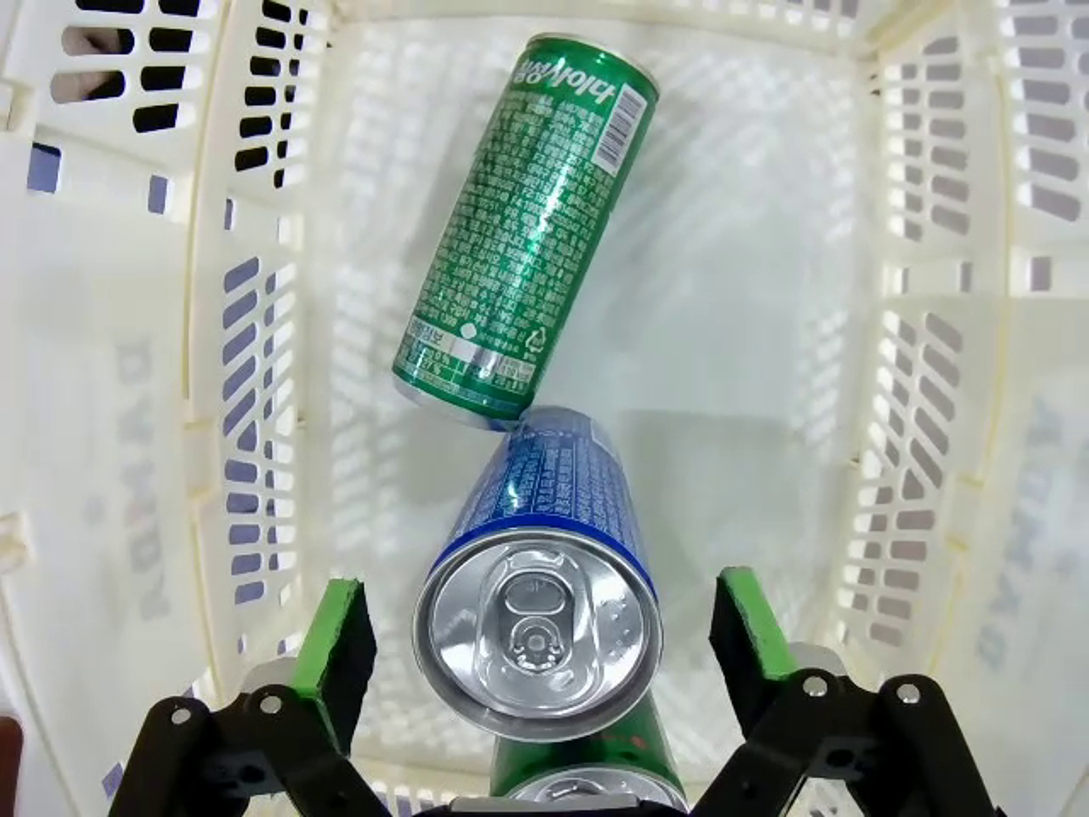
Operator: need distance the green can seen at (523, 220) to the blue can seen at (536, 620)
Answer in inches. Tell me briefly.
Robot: About 4.8 inches.
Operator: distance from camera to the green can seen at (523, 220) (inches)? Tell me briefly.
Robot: 7.3 inches from the camera.
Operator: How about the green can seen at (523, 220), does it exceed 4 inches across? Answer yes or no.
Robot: no
